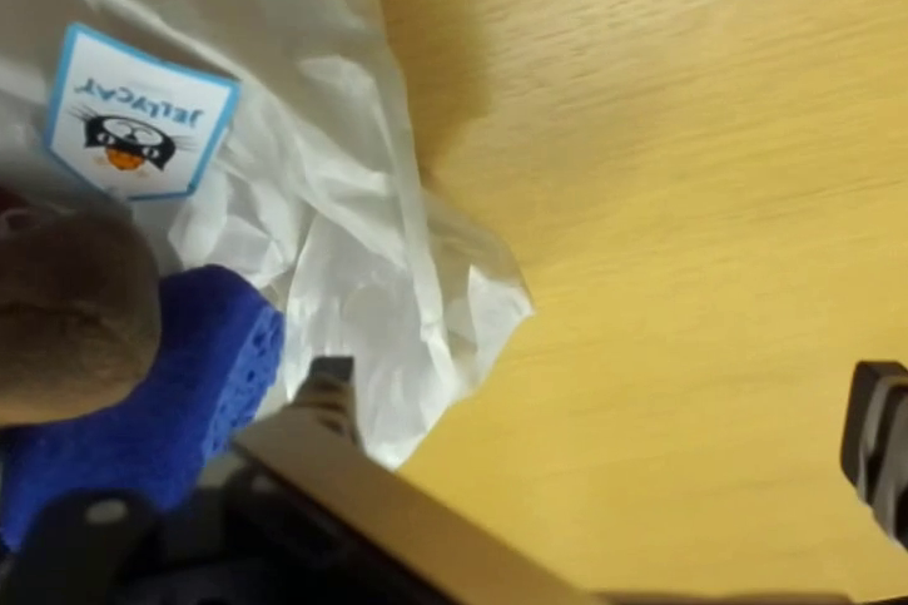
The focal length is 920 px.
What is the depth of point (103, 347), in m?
0.181
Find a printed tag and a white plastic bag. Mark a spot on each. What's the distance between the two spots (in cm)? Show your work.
Printed tag: pixel (140, 113), depth ≈ 18.7 cm
White plastic bag: pixel (301, 82), depth ≈ 18.2 cm
Offset across the image ≈ 3.4 cm
Depth offset = 18.7 - 18.2 = 0.5 cm
Straight-line distance = √(offset across the image² + depth offset²) = √(3.4² + 0.5²) = 3.4 cm
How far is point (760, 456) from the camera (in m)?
0.507
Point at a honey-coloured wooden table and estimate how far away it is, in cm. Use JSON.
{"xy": [814, 95], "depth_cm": 29.3}
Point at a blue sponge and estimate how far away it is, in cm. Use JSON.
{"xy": [178, 393], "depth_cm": 20.0}
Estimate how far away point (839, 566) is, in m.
0.670
